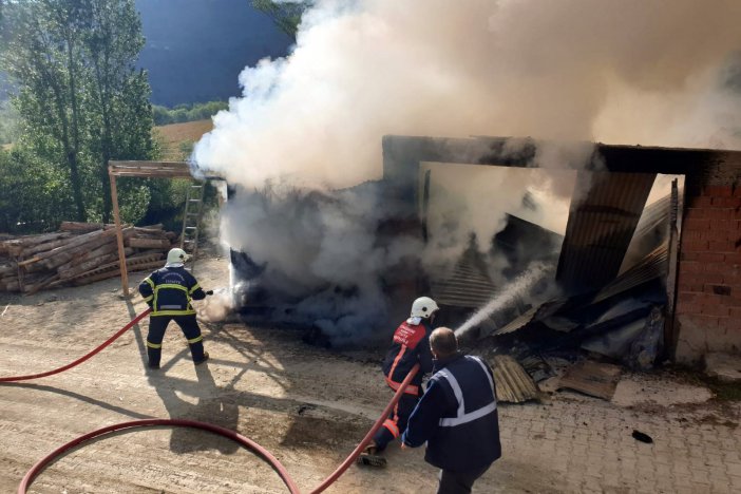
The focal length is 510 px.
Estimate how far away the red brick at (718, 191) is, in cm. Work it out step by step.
Edges: (702, 191), (734, 192)
Real size ≈ 36.8 cm
Size in pixels = sqrt((734 - 702)^2 + (192 - 191)^2) = 32 px
Depth = focal length * real size / size in pixels = 510 * 36.8 / 32 = 586.5 cm
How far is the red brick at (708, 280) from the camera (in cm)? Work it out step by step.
Edges: (694, 280), (726, 280)
Real size ≈ 38.0 cm
Size in pixels = 726 - 694 = 32 px
Depth = focal length * real size / size in pixels = 510 * 38.0 / 32 = 605.6 cm
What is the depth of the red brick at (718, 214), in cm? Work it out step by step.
Edges: (704, 214), (736, 213)
Real size ≈ 36.4 cm
Size in pixels = sqrt((736 - 704)^2 + (214 - 213)^2) = 32 px
Depth = focal length * real size / size in pixels = 510 * 36.4 / 32 = 580.1 cm
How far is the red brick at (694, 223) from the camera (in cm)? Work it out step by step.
Edges: (681, 224), (711, 224)
Real size ≈ 34.6 cm
Size in pixels = 711 - 681 = 30 px
Depth = focal length * real size / size in pixels = 510 * 34.6 / 30 = 588.2 cm
